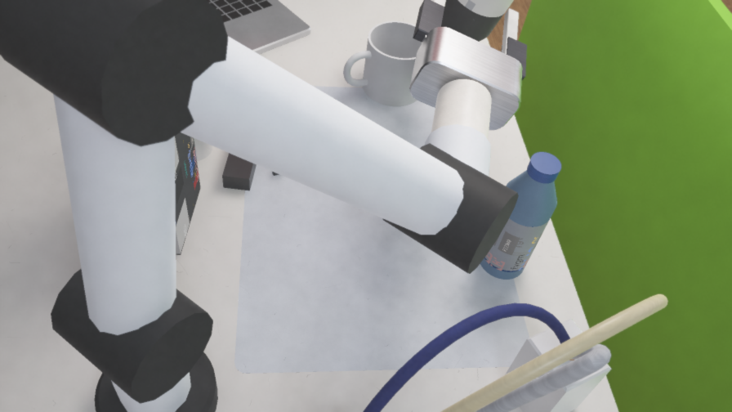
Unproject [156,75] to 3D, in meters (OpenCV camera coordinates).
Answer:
(-0.098, -0.061, 0.296)

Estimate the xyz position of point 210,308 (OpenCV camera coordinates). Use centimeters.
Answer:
(-16.1, 10.6, 65.3)

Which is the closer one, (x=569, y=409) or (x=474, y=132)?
(x=474, y=132)

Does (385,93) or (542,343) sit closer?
(542,343)

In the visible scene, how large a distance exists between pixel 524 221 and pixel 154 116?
42.6 cm

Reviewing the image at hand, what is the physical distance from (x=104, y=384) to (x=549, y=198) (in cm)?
44.8

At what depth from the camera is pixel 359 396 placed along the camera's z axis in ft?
2.00

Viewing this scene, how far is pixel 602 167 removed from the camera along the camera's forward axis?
3.930 feet

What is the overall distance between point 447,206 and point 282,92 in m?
0.18

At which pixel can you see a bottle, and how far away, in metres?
(525,217), 0.634 metres

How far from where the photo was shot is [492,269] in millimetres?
711

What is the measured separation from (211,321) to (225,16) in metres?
0.62

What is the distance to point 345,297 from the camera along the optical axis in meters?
0.68

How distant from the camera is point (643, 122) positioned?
1064mm

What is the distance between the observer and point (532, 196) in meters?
0.62

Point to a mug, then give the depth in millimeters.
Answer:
[385, 69], 846 millimeters

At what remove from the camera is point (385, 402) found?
1.376 feet

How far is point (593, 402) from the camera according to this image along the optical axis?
24.81 inches
